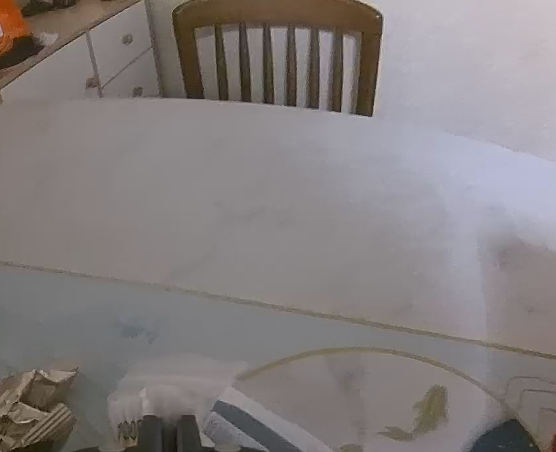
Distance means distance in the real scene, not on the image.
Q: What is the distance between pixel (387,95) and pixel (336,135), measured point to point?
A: 82.0 centimeters
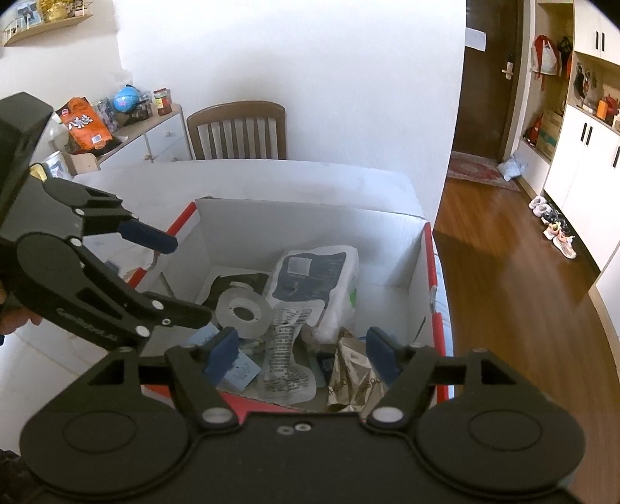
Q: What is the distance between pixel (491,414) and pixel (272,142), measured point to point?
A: 121.2 centimeters
